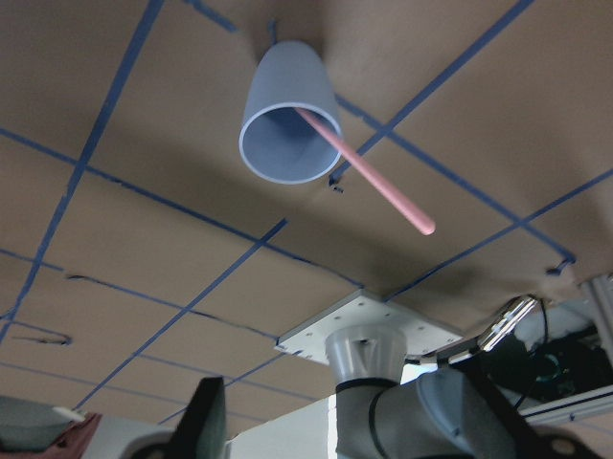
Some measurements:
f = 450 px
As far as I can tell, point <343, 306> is 0.657 meters from the camera.
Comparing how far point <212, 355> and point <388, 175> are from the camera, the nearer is point <388, 175>.
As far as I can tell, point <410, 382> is 0.554 meters from the camera.
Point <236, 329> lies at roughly 0.719 meters from the camera.
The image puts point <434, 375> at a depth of 0.511 meters.
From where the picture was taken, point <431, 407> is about 0.490 meters away.
